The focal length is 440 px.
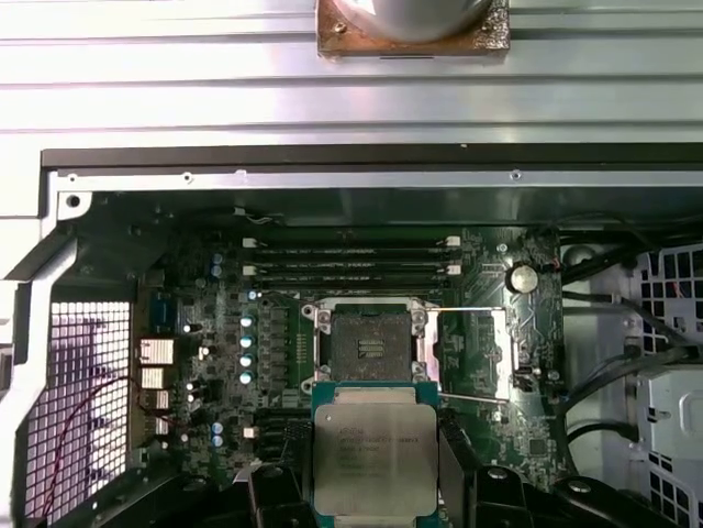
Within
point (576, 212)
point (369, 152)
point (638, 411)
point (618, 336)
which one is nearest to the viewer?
point (369, 152)

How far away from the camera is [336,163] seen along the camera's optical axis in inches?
7.12

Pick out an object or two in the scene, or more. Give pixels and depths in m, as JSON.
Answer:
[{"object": "cpu", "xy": [374, 460], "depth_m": 0.151}]

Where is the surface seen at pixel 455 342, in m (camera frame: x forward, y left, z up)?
(0.323, -0.078, -0.055)

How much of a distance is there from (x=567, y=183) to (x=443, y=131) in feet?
0.612

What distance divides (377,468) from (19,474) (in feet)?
0.516

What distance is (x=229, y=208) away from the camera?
11.01 inches

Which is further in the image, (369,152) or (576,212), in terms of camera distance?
(576,212)

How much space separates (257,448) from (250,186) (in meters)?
0.211

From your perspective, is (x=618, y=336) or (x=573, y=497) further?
(x=618, y=336)

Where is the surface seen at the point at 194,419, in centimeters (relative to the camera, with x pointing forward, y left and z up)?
(31.4, 11.2, -10.9)

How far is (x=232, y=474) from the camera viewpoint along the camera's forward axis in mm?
318

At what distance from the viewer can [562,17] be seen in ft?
1.158

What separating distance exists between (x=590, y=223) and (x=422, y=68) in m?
0.181

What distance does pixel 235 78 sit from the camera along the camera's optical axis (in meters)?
0.357

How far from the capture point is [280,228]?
0.331 m

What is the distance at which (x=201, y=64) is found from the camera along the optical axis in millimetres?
358

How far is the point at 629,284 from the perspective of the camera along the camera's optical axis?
1.114 feet
